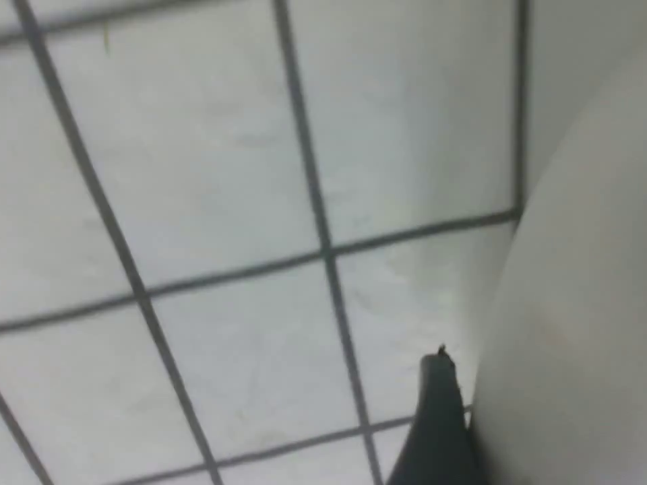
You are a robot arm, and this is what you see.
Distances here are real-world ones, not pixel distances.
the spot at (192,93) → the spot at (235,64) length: 10 millimeters
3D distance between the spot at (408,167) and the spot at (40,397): 104 millimeters
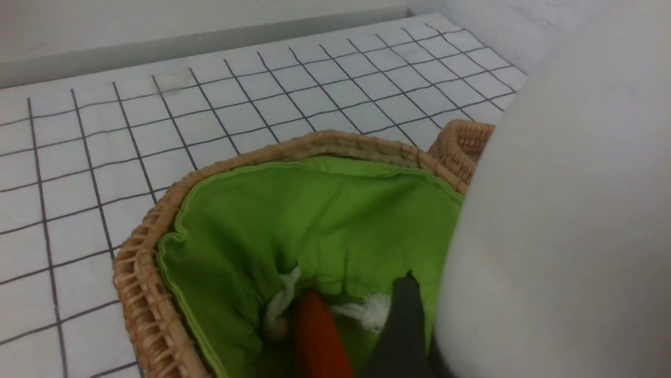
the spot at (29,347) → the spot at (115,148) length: 232 millimeters
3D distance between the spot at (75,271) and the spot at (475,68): 543 millimeters
